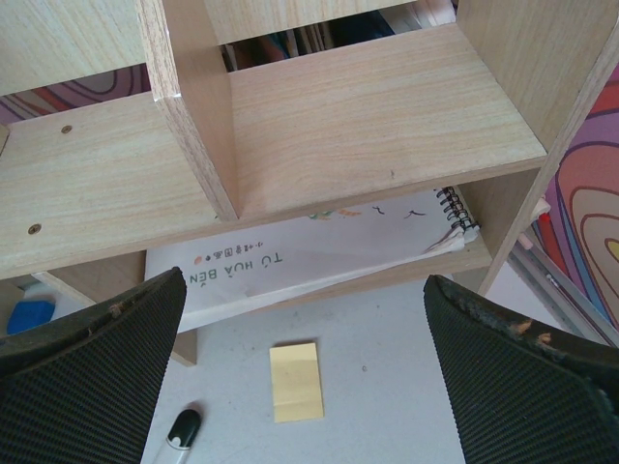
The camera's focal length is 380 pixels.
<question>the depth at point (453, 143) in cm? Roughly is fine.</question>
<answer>23</answer>
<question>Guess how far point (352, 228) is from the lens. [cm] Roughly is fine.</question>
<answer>34</answer>
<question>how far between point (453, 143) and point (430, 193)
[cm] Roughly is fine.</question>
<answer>12</answer>
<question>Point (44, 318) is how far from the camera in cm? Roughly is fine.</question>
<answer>49</answer>
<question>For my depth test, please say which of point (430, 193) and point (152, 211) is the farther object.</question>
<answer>point (430, 193)</answer>
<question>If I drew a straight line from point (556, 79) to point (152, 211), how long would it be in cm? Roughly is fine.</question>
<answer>24</answer>
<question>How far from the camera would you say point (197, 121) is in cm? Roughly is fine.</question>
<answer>17</answer>
